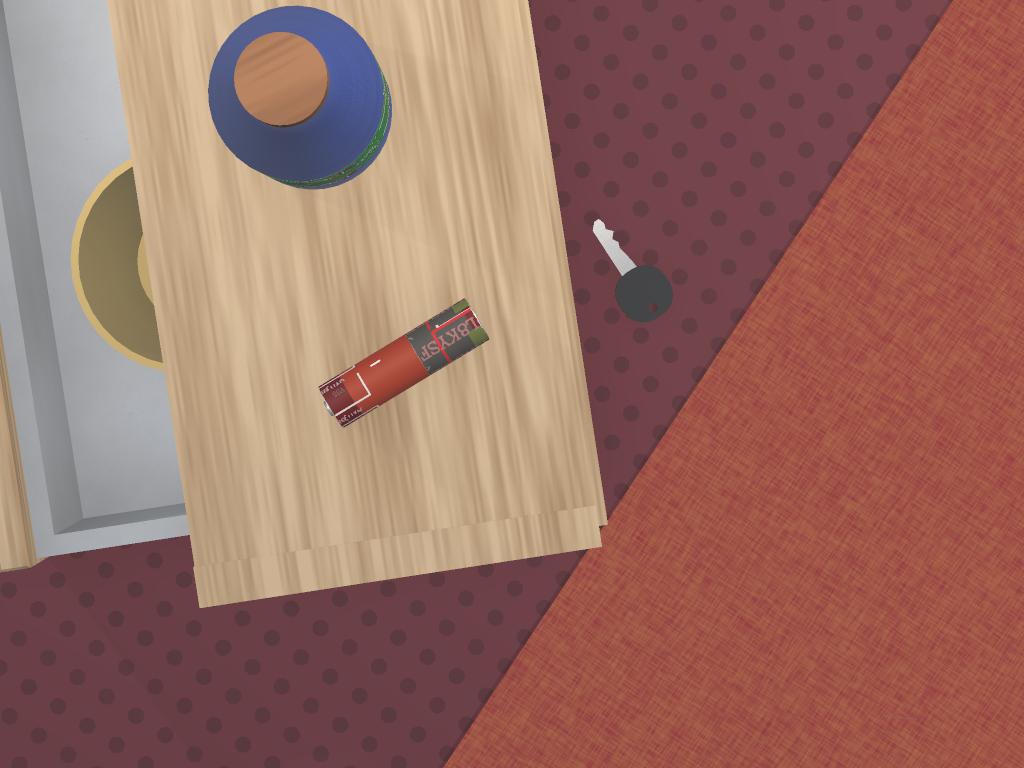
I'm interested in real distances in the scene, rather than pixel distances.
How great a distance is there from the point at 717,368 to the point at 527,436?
1147mm

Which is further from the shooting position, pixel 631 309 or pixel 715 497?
pixel 715 497

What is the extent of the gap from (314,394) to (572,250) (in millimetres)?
353

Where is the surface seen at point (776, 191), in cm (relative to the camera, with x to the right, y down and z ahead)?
(12.2, -8.9, 184.3)

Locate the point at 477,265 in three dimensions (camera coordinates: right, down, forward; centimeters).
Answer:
(-1.3, -4.5, 151.1)

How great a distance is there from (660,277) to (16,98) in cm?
33.7

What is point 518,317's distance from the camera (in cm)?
151.2

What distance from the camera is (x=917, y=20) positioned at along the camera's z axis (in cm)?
184.2

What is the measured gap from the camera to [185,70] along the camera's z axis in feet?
4.95

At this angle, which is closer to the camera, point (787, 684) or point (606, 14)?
point (606, 14)

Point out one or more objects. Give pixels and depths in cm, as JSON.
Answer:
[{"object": "key", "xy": [635, 281], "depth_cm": 184.0}, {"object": "bottle", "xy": [300, 97], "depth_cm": 127.9}]

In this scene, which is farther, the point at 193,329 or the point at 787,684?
the point at 787,684

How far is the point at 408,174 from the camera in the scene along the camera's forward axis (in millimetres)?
1510

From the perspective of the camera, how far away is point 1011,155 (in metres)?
2.65

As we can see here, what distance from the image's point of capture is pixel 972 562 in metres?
2.66

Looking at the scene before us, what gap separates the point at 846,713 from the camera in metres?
2.66

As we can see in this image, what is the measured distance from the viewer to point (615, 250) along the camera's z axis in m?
1.84

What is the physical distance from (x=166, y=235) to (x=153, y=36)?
76 mm
